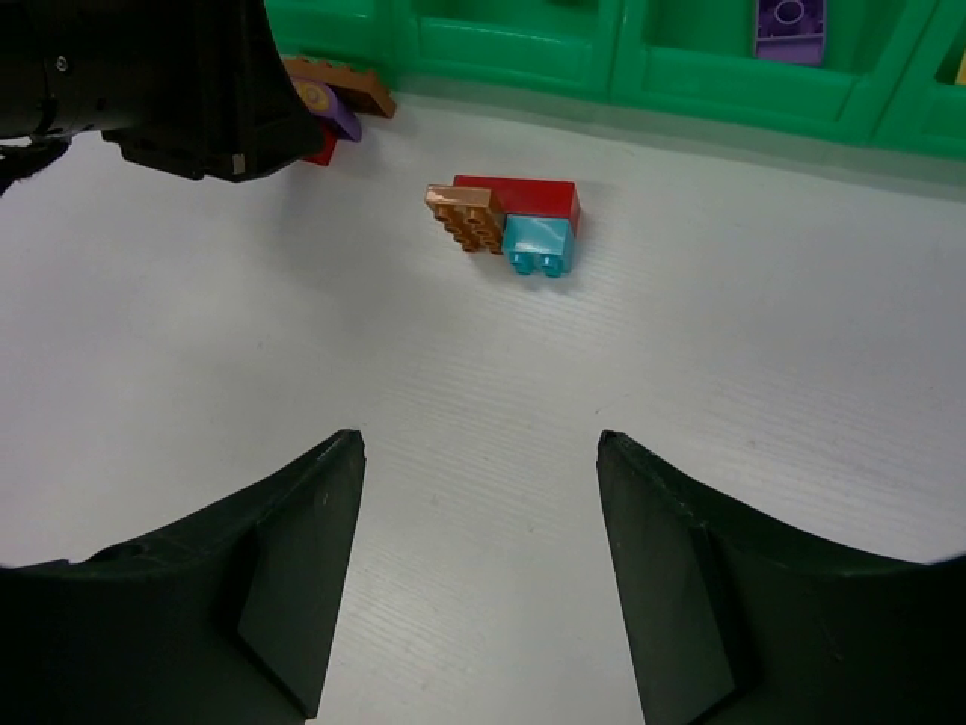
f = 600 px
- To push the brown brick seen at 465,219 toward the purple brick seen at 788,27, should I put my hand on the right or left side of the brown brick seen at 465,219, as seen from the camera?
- left
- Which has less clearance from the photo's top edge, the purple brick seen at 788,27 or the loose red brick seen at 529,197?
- the purple brick
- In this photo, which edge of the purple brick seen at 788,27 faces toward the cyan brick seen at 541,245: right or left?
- left
